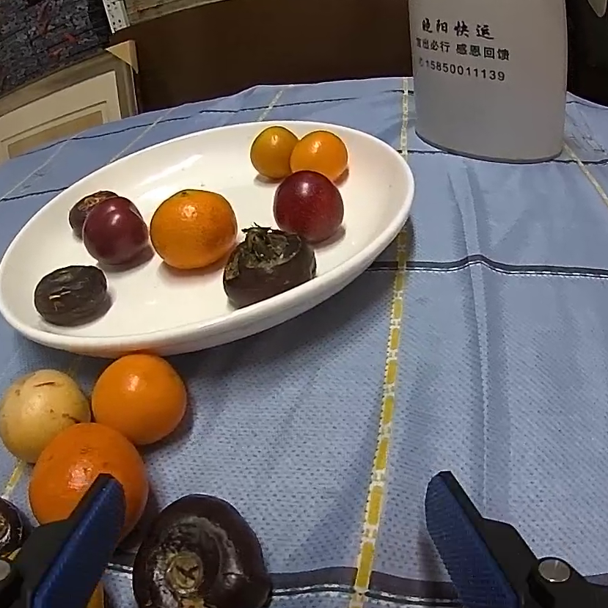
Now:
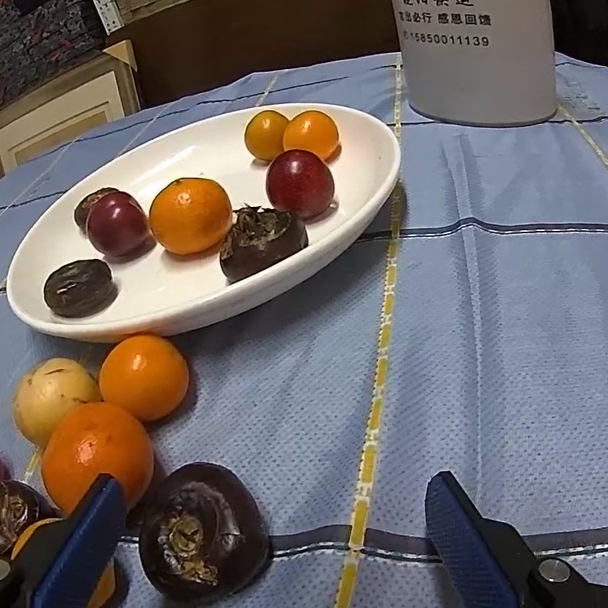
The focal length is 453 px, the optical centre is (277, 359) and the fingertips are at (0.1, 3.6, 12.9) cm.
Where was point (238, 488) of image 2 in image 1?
[240, 524]
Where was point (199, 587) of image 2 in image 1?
out of view
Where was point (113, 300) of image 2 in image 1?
[106, 310]
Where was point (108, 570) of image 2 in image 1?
[97, 598]
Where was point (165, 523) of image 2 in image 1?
[162, 557]
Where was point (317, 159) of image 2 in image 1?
[329, 183]
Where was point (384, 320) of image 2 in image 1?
[390, 355]
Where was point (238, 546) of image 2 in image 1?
[241, 586]
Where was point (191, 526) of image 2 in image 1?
[190, 562]
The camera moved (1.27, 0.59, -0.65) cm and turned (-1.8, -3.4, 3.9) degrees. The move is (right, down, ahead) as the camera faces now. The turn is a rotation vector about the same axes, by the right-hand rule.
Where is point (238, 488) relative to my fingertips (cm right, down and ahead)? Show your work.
Match in image 1: (240, 524)
Lens distortion: small
Corrected for the turn = (240, 524) rotated by (1.8, 3.4, -3.9) degrees = (278, 509)
Shift in x = 278 − 238 = 40 px
Pixels from centre = 278 − 277 = 1 px
Depth = (focal length × move right − pixels from centre × move ahead) / shift = (453 × 1.27 − 1 × (-0.65)) / 40 = (575.31 − (-0.65)) / 40 = 575.96 / 40 = 14.4 cm
Right of the camera = (x − centre x) × depth / focal length = (238 − 277) × 14.4 / 453 = -1.2 cm
Down from the camera = (y − centre y) × depth / focal length = (488 − 359) × 14.4 / 453 = 4.1 cm
Offset = (right, down, depth) − fingertips = (-1.2, 4.1, 14.4) − (0.1, 3.6, 12.9) = (-1.3, 0.5, 1.5) cm
Would closing now pinch that exact spot? maybe
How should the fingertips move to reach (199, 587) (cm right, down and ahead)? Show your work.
Match in image 1: out of view, so can't triangulate
Estimated depth ≈ 12.3 cm
Right of the camera ≈ -2.4 cm
Down from the camera ≈ 6.9 cm
Offset = (right, down, depth) − fingertips = (-2.4, 6.9, 12.3) − (0.1, 3.6, 12.9) = (-2.5, 3.3, -0.6) cm
Would closing now pinch that exact spot? no
